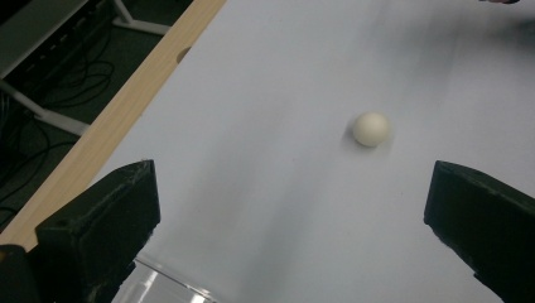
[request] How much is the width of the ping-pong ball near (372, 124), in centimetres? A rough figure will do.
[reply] 4 cm.
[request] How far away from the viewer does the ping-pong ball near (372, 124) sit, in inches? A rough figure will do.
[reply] 12 in.
